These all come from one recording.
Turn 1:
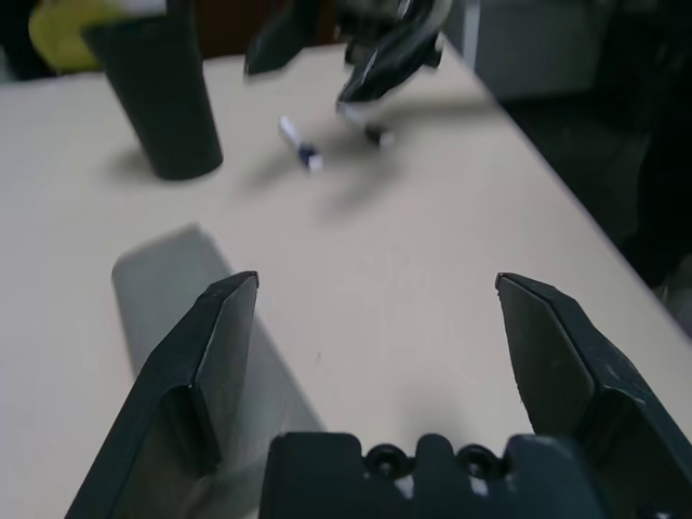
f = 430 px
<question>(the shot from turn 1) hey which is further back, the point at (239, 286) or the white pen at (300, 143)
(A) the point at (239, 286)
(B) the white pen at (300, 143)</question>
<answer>B</answer>
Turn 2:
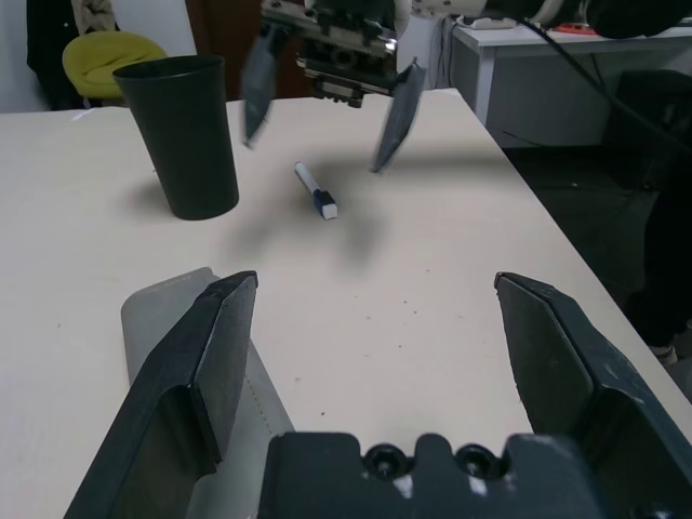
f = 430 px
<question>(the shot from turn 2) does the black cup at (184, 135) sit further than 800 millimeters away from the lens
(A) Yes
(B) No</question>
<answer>B</answer>
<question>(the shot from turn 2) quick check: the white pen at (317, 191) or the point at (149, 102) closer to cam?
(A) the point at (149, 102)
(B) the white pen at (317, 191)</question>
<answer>A</answer>
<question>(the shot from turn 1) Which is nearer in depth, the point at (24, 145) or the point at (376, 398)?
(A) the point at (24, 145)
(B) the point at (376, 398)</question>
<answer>B</answer>
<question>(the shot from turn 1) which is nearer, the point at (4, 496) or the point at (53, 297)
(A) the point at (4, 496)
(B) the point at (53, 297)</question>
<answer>A</answer>
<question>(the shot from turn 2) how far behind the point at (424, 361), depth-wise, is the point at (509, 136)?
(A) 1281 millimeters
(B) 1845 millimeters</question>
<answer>B</answer>
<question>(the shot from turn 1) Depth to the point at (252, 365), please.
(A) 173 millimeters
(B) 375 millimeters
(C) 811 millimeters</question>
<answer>A</answer>
